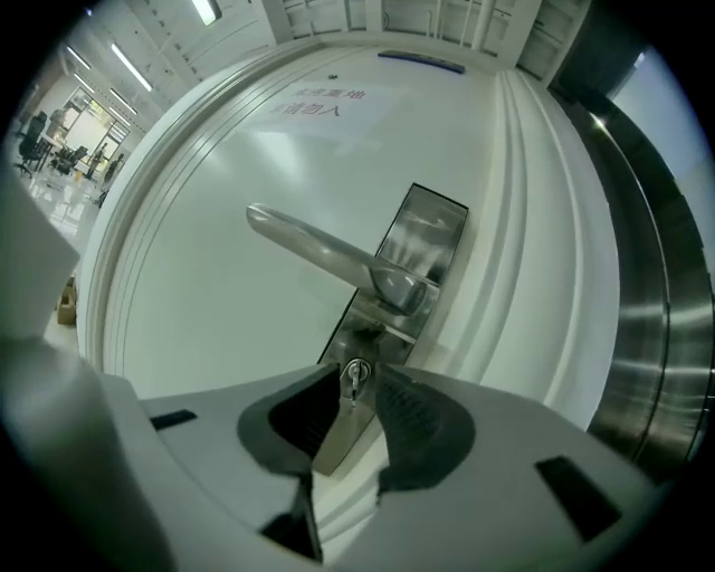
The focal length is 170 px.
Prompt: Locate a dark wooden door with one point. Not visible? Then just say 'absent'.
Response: absent

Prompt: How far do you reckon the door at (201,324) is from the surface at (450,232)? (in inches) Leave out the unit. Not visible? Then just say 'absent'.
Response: 11.8

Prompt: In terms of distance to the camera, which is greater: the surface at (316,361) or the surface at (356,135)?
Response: surface at (356,135)

